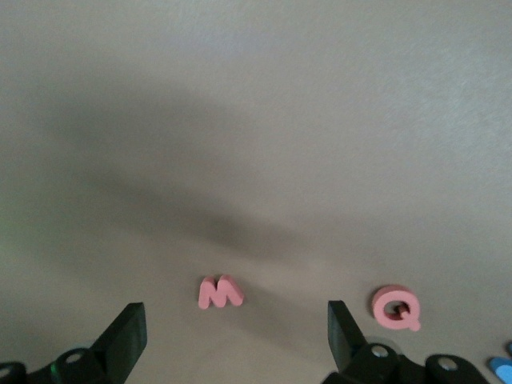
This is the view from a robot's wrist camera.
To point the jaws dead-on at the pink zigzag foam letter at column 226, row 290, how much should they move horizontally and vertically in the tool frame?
In the tool frame, pointing the fingers straight at the pink zigzag foam letter at column 226, row 290 calls for a shift of 0.013m left and 0.024m down.
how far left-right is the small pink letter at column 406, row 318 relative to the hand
The lateral offset of the small pink letter at column 406, row 318 from the gripper fingertips is 0.120m right.
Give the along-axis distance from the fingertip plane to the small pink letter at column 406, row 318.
Depth-wise, along the approach, the small pink letter at column 406, row 318 lies in front of the fingers by 0.055m.
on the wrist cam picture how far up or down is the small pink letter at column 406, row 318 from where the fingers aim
The TCP, moving up or down in the tool frame to center on the small pink letter at column 406, row 318, needs to go 0.038m down.
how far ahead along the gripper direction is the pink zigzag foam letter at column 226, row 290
The axial distance from the jaws to the pink zigzag foam letter at column 226, row 290 is 0.074m.
